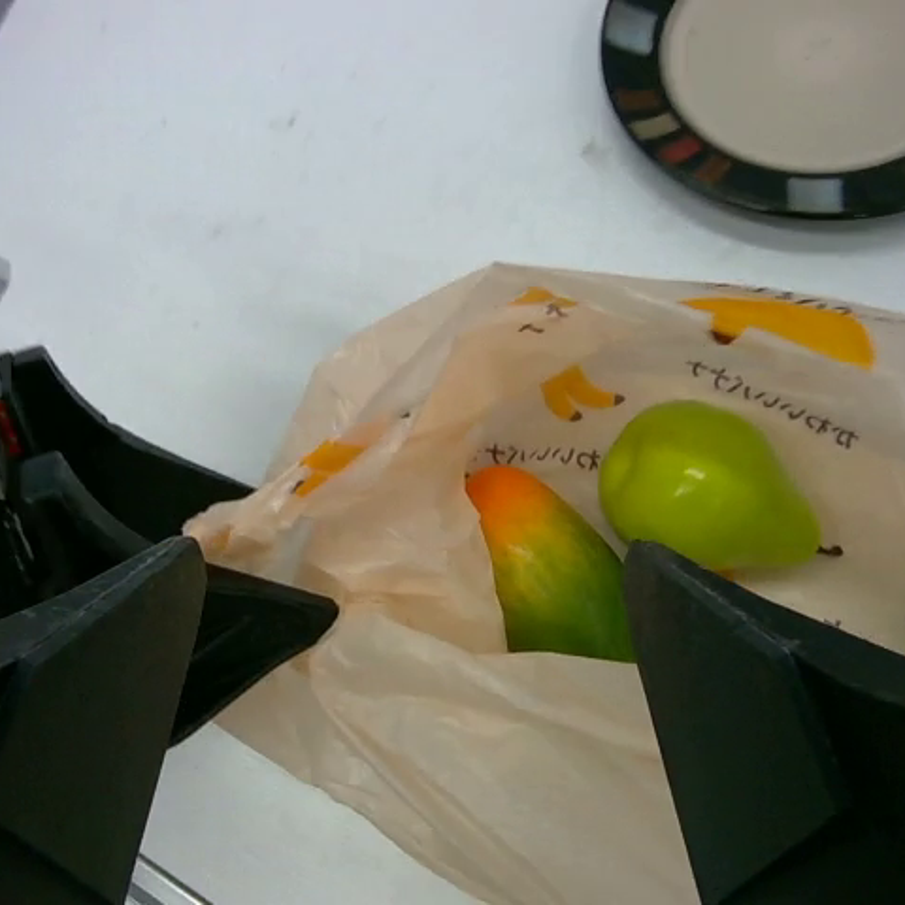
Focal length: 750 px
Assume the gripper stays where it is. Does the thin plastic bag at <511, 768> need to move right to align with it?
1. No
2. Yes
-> 1
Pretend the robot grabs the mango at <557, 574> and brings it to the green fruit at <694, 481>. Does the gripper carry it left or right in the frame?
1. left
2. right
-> 2
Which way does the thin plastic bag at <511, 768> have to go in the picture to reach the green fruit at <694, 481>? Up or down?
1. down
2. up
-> 2
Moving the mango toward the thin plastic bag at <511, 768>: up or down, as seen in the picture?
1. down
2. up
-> 1
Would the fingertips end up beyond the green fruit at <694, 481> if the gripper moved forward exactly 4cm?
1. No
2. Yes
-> 1
